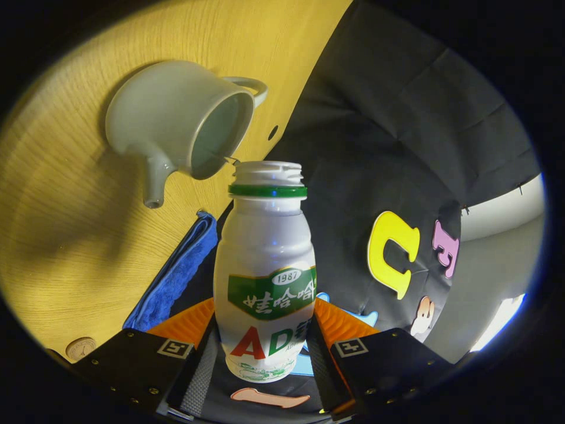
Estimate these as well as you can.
**Question:** Quick one: depth of the spot at <112, 176>?
**Answer:** About 11.4 centimeters.

**Question:** How far would I have to move to get from the spot at <402, 217> to the spot at <248, 281> in a straight line?
**Answer:** Somewhere around 76.5 centimeters.

**Question:** I'm trying to tell which is farther from the camera, the spot at <263, 235> or the spot at <308, 182>.
**Answer:** The spot at <308, 182> lies farther out.

